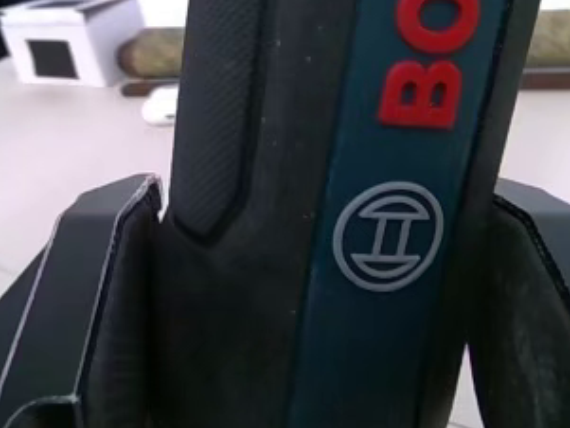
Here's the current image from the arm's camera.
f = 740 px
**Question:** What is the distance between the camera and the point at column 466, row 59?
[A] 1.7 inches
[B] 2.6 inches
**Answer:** B

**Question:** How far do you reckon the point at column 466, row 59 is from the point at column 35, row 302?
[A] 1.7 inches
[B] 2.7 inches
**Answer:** A

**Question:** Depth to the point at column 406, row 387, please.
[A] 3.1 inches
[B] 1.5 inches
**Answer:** A

